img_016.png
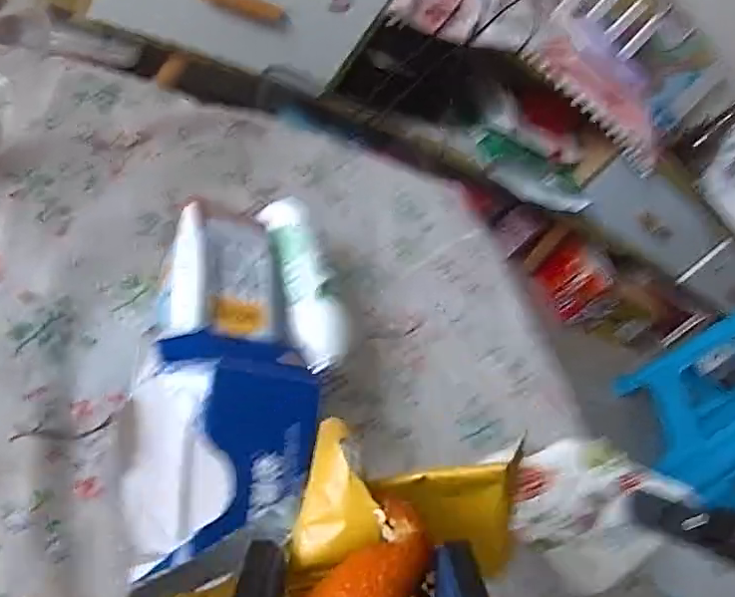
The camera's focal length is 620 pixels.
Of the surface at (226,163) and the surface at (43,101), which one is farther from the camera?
surface at (226,163)
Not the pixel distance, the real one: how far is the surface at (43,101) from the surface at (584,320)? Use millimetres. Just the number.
1210
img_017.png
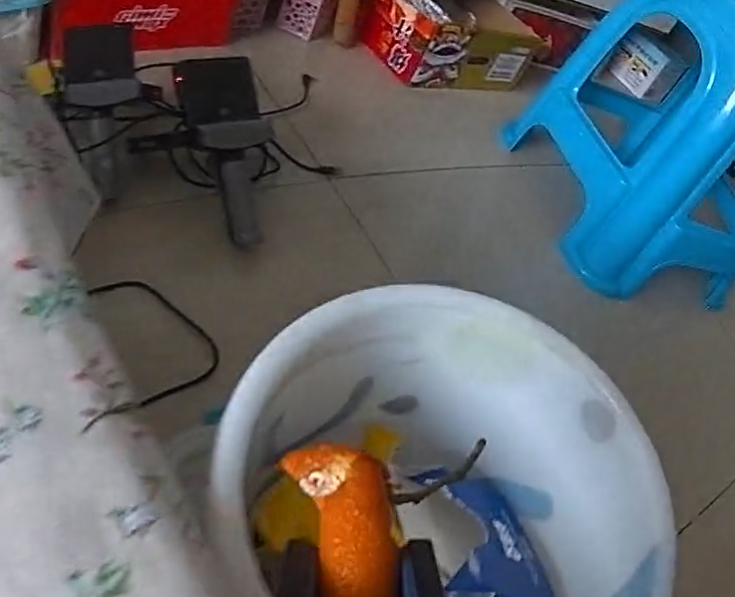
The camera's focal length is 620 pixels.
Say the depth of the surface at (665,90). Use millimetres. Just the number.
1491
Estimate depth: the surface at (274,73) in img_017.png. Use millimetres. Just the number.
909
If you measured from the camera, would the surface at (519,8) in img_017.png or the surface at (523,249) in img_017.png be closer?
surface at (523,249) in img_017.png
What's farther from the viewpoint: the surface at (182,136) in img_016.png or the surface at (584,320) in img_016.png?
surface at (584,320) in img_016.png
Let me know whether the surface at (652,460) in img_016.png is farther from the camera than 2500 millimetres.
No.
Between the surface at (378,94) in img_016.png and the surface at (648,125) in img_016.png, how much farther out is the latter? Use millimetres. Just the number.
185
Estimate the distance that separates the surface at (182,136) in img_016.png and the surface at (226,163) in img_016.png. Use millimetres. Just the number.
36
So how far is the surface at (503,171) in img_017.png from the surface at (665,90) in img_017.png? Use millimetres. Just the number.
903
